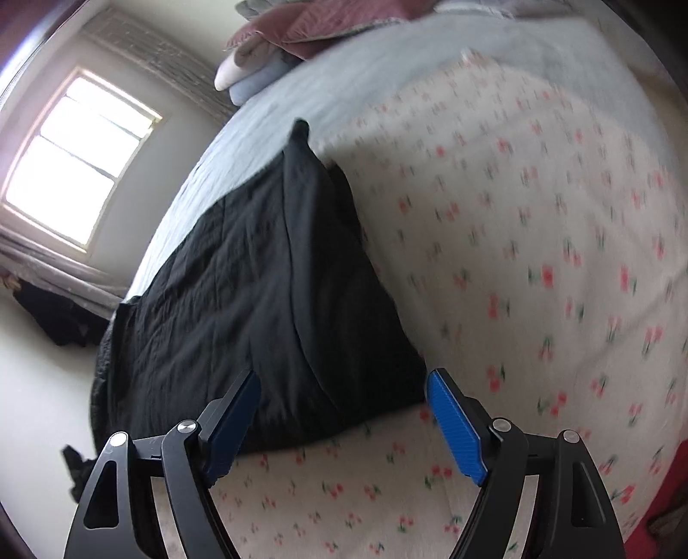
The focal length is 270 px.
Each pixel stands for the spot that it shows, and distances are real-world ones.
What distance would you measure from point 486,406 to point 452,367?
0.109 feet

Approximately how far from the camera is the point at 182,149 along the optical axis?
1668 mm

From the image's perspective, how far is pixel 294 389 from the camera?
160 mm

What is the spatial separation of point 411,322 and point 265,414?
4.67 inches

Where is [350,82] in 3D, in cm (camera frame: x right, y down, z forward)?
(1.3, -44.2, 40.2)

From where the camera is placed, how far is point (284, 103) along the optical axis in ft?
1.974

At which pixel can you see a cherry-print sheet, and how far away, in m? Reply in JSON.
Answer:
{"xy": [537, 257], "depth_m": 0.136}

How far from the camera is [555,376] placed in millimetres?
109

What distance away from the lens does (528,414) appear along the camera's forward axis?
0.111 metres

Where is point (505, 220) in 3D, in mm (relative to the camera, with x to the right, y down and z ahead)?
(113, -57, 156)

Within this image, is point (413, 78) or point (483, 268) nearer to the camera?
point (483, 268)

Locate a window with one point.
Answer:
[72, 158]

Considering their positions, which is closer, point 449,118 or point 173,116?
point 449,118

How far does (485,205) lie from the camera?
16.8 cm

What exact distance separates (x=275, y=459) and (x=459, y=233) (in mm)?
231

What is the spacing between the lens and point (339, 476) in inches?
6.26

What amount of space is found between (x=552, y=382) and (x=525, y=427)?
29mm

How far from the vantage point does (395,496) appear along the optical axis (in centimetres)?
13.3

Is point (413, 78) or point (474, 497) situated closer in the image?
point (474, 497)
